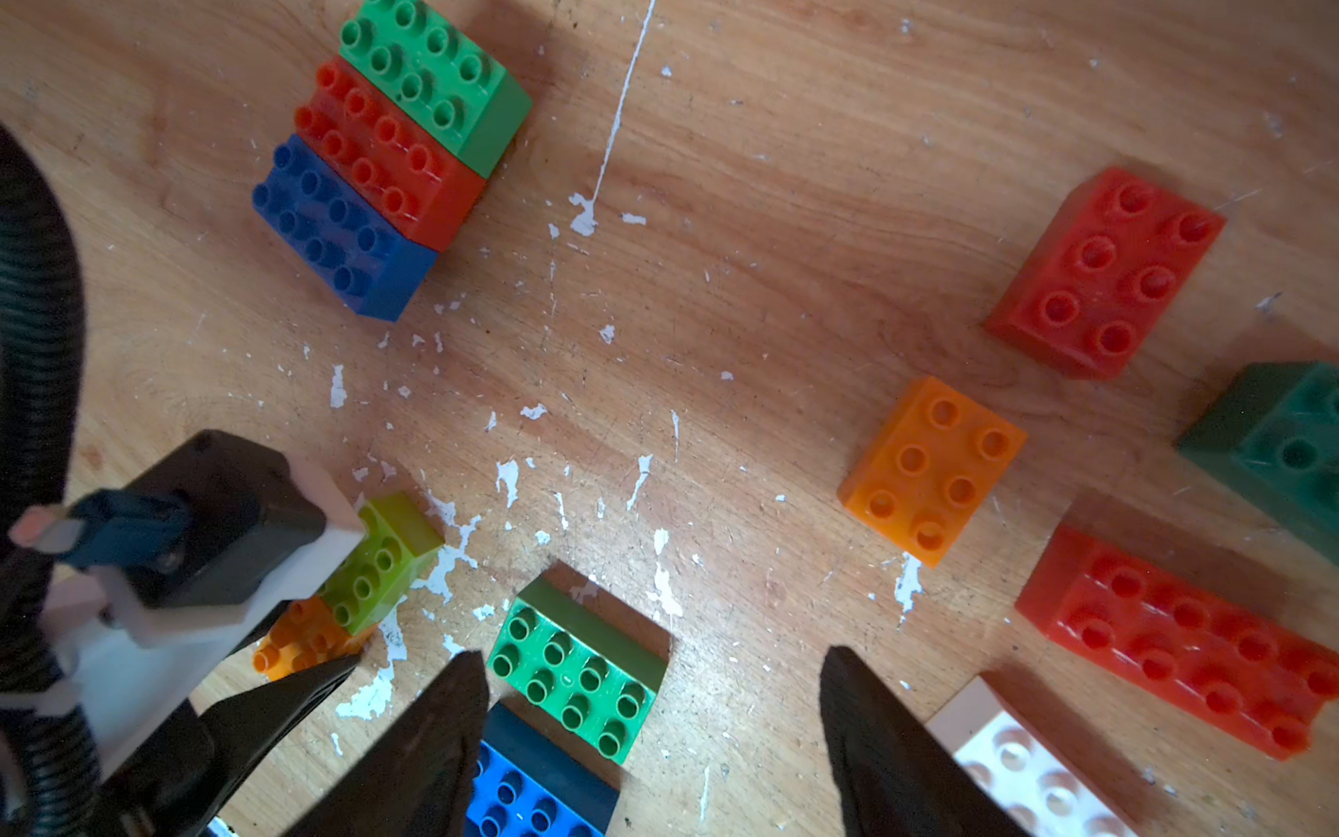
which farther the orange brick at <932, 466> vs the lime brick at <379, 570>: The lime brick.
